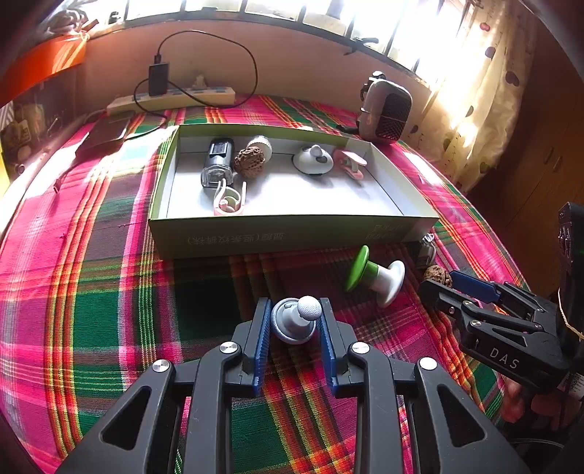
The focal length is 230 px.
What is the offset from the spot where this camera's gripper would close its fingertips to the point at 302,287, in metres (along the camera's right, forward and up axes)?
(0.007, 0.015, 0.009)

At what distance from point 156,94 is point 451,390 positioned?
1.697 ft

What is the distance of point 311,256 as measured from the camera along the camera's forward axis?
0.163 m

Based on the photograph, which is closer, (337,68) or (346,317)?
(346,317)

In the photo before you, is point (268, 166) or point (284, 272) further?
point (268, 166)

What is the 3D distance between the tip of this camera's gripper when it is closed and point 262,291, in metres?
0.021

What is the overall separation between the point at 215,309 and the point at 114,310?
6.6cm

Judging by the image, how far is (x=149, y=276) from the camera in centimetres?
12.1

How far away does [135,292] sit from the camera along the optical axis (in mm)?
112

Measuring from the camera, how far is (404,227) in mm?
179

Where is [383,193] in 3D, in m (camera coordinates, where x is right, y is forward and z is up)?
(0.111, 0.253, 0.067)

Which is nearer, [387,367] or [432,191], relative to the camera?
[387,367]

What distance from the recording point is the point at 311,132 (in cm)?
23.9

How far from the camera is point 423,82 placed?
1.710ft

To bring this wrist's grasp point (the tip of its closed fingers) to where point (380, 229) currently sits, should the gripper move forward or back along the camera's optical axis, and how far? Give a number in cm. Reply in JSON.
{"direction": "forward", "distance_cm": 3.9}

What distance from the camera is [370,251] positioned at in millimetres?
183

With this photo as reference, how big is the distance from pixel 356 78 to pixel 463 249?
542 mm

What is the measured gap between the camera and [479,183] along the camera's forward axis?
0.652 meters

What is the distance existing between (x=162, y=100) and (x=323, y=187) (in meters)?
0.342

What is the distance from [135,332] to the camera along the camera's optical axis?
0.321ft

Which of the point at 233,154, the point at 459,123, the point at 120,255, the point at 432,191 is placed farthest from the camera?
the point at 459,123

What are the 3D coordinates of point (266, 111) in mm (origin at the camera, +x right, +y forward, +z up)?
(-49, 370, 261)

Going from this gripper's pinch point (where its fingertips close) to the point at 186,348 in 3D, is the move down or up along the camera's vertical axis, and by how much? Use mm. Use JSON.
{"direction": "down", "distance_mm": 19}

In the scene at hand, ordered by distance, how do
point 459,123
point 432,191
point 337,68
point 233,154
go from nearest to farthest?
point 233,154
point 432,191
point 337,68
point 459,123

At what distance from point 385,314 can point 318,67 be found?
58.9 centimetres

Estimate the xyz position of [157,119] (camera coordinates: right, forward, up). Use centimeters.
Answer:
(-22.0, 27.4, 21.0)
